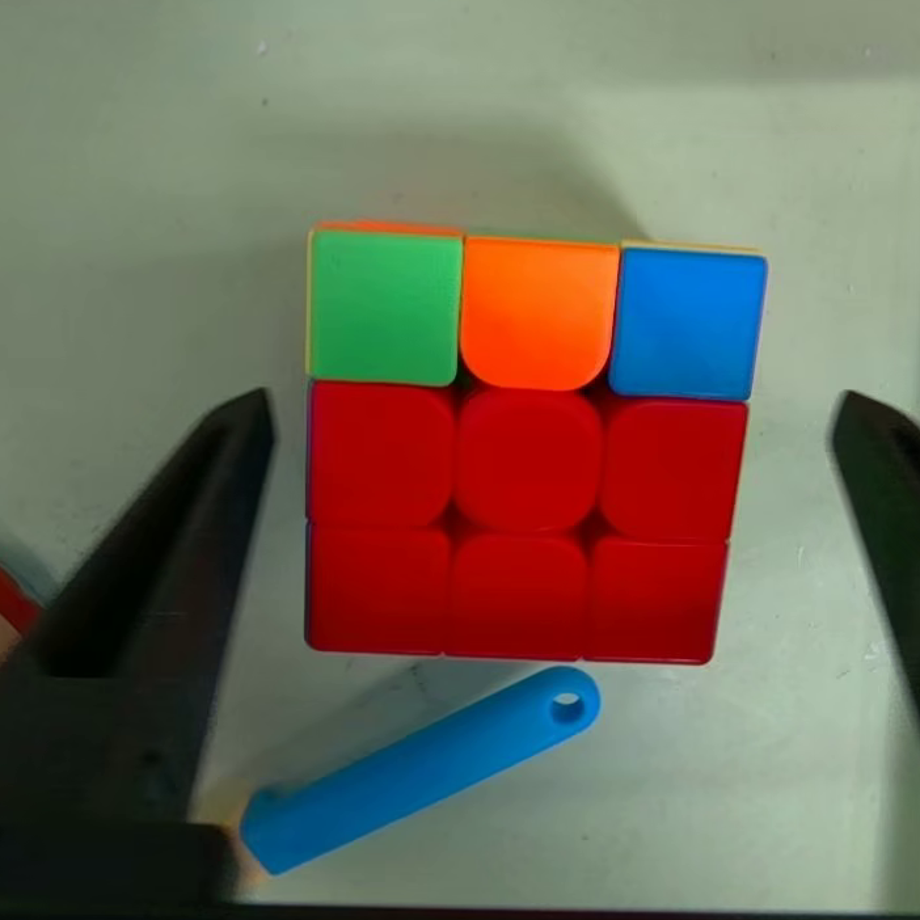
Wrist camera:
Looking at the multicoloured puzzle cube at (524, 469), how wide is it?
around 5.3cm
